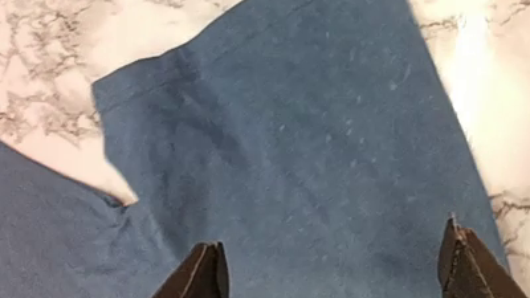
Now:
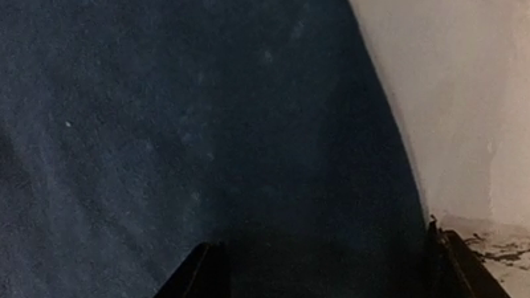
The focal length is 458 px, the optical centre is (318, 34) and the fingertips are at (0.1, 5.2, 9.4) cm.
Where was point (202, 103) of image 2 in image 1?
[359, 112]
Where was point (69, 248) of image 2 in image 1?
[269, 205]
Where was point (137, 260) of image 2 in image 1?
[313, 207]
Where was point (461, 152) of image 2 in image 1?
[494, 143]
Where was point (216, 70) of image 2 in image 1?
[367, 94]
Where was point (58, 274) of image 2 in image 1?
[258, 223]
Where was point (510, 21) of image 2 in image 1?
[517, 71]
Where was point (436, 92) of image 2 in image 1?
[477, 109]
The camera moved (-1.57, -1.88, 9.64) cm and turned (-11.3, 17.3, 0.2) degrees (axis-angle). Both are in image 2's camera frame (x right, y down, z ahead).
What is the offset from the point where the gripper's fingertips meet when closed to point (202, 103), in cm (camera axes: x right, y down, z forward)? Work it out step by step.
In image 1: (359, 112)
Lens distortion: small
Corrected for the turn = (359, 112) rotated by (11.3, -17.3, -0.2) degrees = (219, 21)
Disparity in y = 21 - 103 = -82 px
Pixels from centre = 21 - 34 = -13 px
Depth = (focal length * move down - pixels from centre * move ahead) / disparity = (458 * (-1.88) - (-13) * 9.64) / (-82) = (-861.04 - (-125.32)) / (-82) = -735.72 / (-82) = 9.0 cm
Right of the camera = (x - centre x) * depth / focal length = (202 - 318) * 9.0 / 458 = -2.3 cm
Down from the camera = (y - centre y) * depth / focal length = (103 - 34) * 9.0 / 458 = 1.4 cm
From the fingertips = (right, down, depth) - fingertips = (-2.3, 1.4, 9.0) - (0.1, 5.2, 9.4) = (-2.4, -3.8, -0.4) cm
Between the fingers? no
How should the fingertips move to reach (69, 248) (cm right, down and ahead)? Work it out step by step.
In image 1: (269, 205)
Lens distortion: too large to triangulate
Depth ≈ 10.6 cm
Right of the camera ≈ -7.0 cm
Down from the camera ≈ 6.0 cm
From the fingertips = (right, down, depth) - fingertips = (-7.0, 6.0, 10.6) - (0.1, 5.2, 9.4) = (-7.1, 0.8, 1.2) cm
Between the fingers? no
